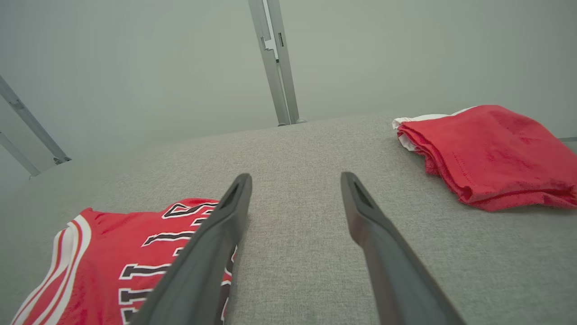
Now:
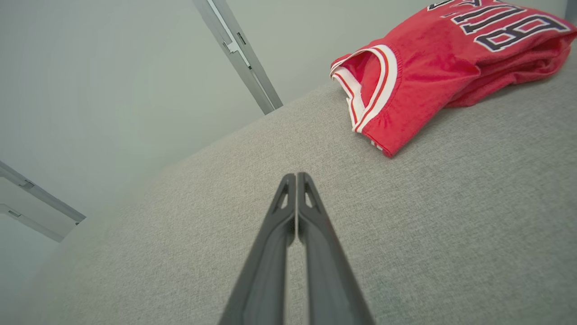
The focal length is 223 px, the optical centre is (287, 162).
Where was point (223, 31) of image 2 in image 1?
[265, 26]
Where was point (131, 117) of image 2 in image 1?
[145, 77]
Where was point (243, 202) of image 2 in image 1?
hidden
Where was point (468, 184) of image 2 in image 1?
[468, 305]
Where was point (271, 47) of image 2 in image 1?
[307, 57]
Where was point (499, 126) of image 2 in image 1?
[515, 248]
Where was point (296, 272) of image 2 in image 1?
out of view
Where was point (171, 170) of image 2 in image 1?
[168, 151]
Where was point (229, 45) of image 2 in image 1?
[266, 41]
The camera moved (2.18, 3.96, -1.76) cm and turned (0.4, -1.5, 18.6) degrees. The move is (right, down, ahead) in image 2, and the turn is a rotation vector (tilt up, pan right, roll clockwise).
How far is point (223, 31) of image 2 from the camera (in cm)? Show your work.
Same point in image 1: (265, 26)
Lens distortion: small
Without the rotation = (265, 26) rotated by (-0.4, 1.5, -18.6) degrees = (229, 42)
Parallax in y = 42 - 31 = 11 px
Pixels from centre = 42 - 162 = -120 px
Depth = (focal length * move down - pixels from centre * move ahead) / parallax = (223 * 3.96 - (-120) * (-1.76)) / 11 = (883.08 - 211.2) / 11 = 671.88 / 11 = 61.1 cm
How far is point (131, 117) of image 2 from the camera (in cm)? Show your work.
Same point in image 1: (145, 77)
Lens distortion: small
Without the rotation = (145, 77) rotated by (-0.4, 1.5, -18.6) degrees = (134, 128)
Parallax in y = 128 - 117 = 11 px
Pixels from centre = 128 - 162 = -34 px
Depth = (focal length * move down - pixels from centre * move ahead) / parallax = (223 * 3.96 - (-34) * (-1.76)) / 11 = (883.08 - 59.84) / 11 = 823.24 / 11 = 74.8 cm
